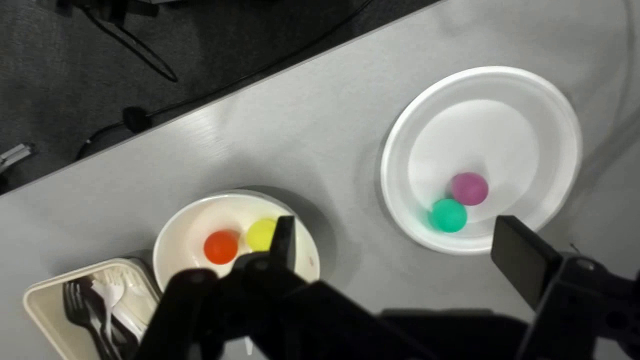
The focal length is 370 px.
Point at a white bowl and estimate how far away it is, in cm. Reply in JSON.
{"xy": [490, 125], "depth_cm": 42.2}
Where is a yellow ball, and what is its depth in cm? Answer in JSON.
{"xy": [261, 231], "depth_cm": 42.1}
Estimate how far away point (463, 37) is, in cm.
39.1
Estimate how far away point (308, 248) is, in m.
0.41
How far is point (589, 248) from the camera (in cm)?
48.9
